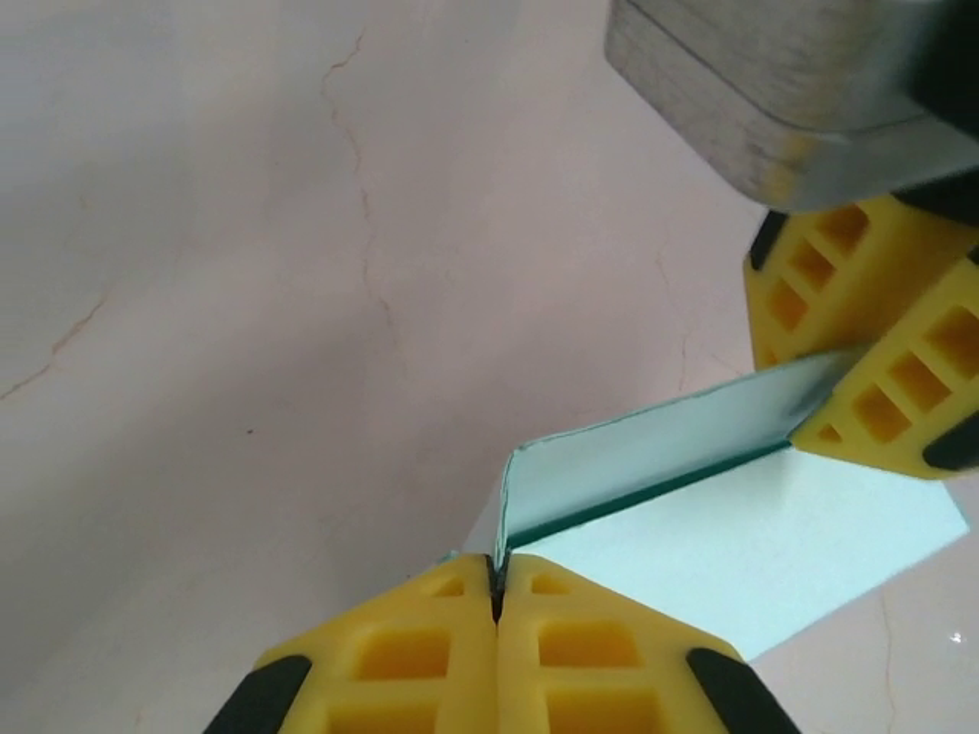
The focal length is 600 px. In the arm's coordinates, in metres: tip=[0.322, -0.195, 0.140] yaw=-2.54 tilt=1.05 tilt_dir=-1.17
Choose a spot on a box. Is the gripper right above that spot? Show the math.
Box: pixel (765, 535)
Spot straight below the gripper: (377, 672)
Offset right in the image: about 0.068 m
Offset up in the image: about 0.020 m
Image right, in the arm's axes = (cos(yaw), sin(yaw)) = (cos(-2.54), sin(-2.54)) = (-0.824, -0.566)
Image up, in the arm's axes = (-sin(yaw), cos(yaw)) = (0.566, -0.824)
Move = offset right * image right + offset up * image up = 0.068 * (-0.824, -0.566) + 0.020 * (0.566, -0.824) = (-0.045, -0.055) m
Goal = tip + move = (0.322, -0.195) + (-0.045, -0.055) = (0.277, -0.250) m
Length of the move = sqrt((-0.045)^2 + (-0.055)^2) = 0.071 m
Lined up (within 0.02 m)? 0.071 >= 0.02, so no
